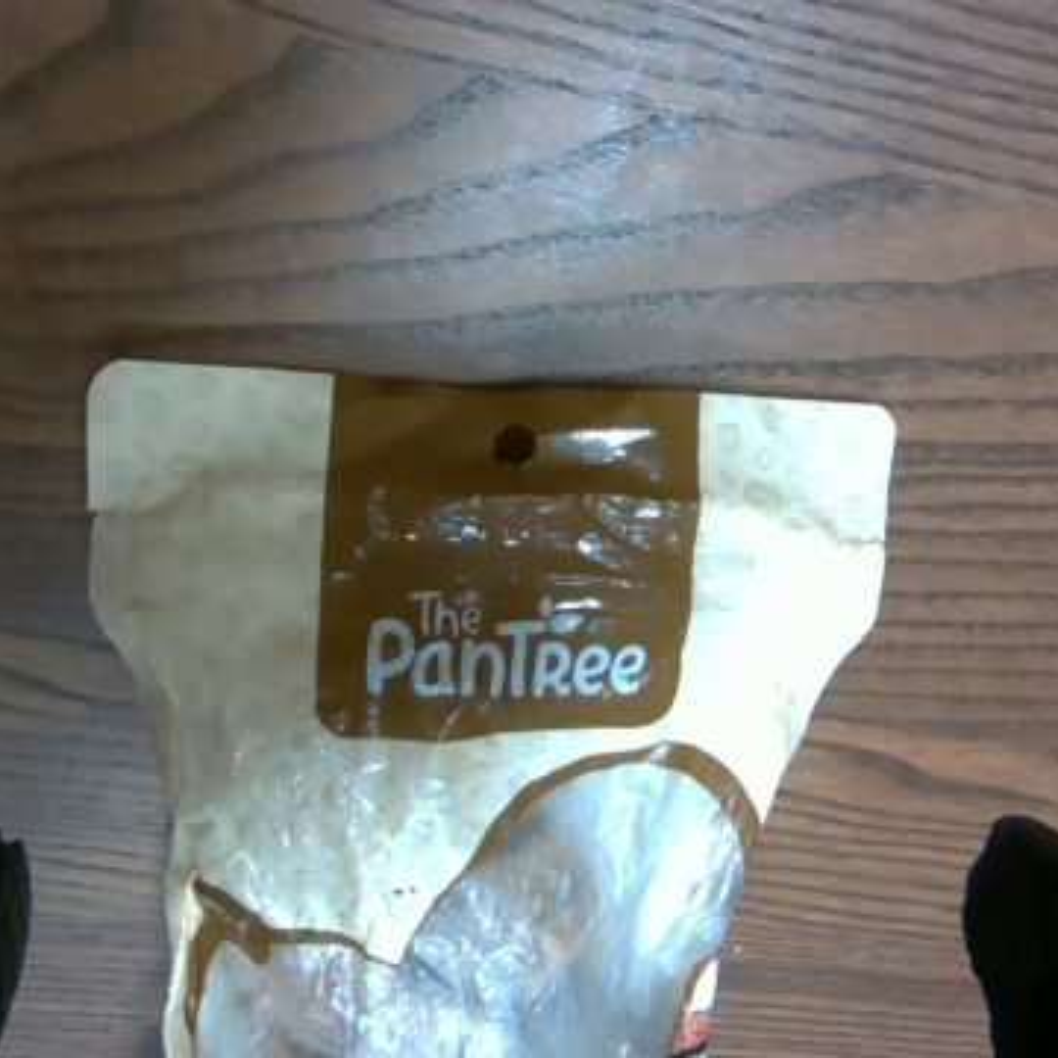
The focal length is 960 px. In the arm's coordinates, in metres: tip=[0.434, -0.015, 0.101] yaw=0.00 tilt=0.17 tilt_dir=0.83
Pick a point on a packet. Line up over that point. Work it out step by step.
Packet: at (483, 606)
Going straight down, the gripper lands at: (407, 577)
Offset right in the picture ~ 0.014 m
Offset up in the picture ~ -0.006 m
Picture right, in the arm's axes = (cos(yaw), sin(yaw)) = (cos(0.00), sin(0.00)) = (1.000, 0.000)
Picture up, in the arm's axes = (-sin(yaw), cos(yaw)) = (0.000, 1.000)
Move = offset right * picture right + offset up * picture up = 0.014 * (1.000, 0.000) + (-0.006) * (0.000, 1.000) = (0.014, -0.006) m
Goal = tip + move = (0.434, -0.015) + (0.014, -0.006) = (0.448, -0.021) m
Length of the move = sqrt(0.014**2 + (-0.006)**2) = 0.015 m
Already lined up (within 0.02 m)? 0.015 < 0.02, so yes
